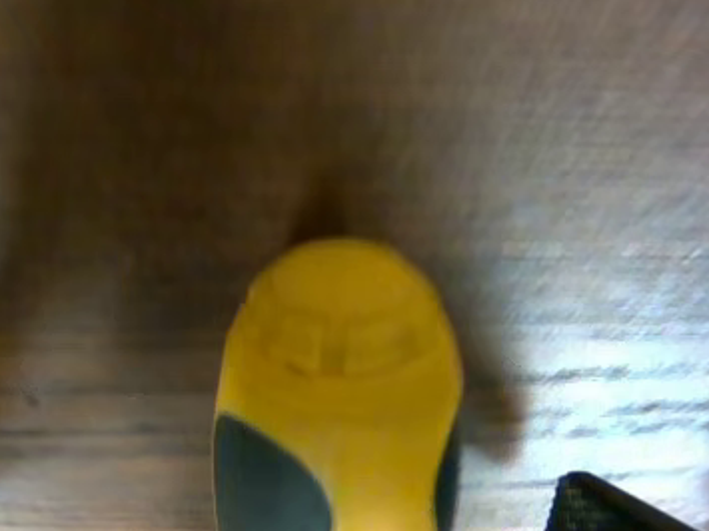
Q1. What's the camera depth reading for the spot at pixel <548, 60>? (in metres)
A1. 0.083 meters

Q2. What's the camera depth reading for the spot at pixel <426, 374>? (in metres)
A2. 0.067 meters

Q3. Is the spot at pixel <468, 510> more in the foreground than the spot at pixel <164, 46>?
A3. no

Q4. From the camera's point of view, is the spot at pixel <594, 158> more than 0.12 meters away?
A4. no

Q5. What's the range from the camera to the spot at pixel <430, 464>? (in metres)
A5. 0.068 meters

